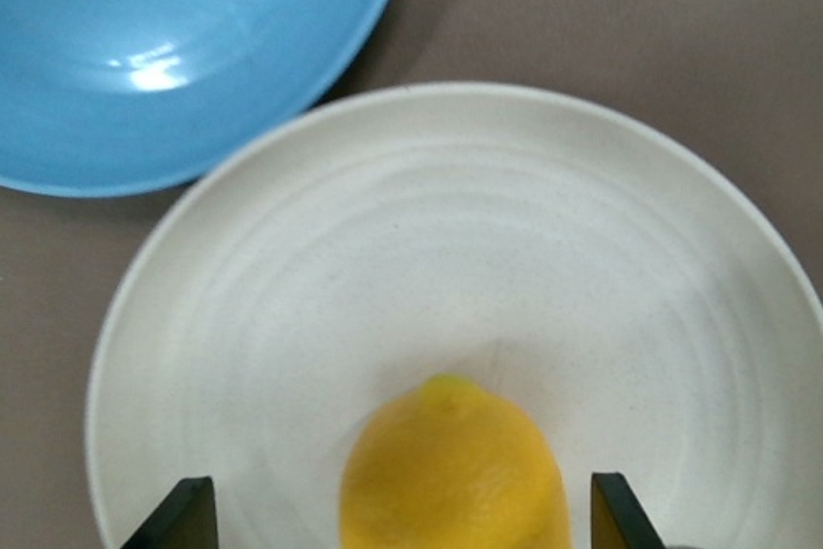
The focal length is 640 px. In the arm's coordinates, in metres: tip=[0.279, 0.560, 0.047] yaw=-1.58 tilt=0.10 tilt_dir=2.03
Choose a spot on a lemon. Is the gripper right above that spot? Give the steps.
Lemon: at (459, 530)
Where the gripper would land: (404, 485)
Error right in the image: about 0.015 m
Error up in the image: about -0.001 m
Image right, in the arm's axes = (cos(yaw), sin(yaw)) = (cos(-1.58), sin(-1.58)) = (-0.009, -1.000)
Image up, in the arm's axes = (-sin(yaw), cos(yaw)) = (1.000, -0.009)
Move = error right * image right + error up * image up = 0.015 * (-0.009, -1.000) + (-0.001) * (1.000, -0.009) = (-0.001, -0.015) m
New position = tip + move = (0.279, 0.560) + (-0.001, -0.015) = (0.278, 0.545) m
Length of the move = sqrt((-0.001)^2 + (-0.015)^2) = 0.015 m
Lined up (within 0.02 m)? 0.015 < 0.02, so yes
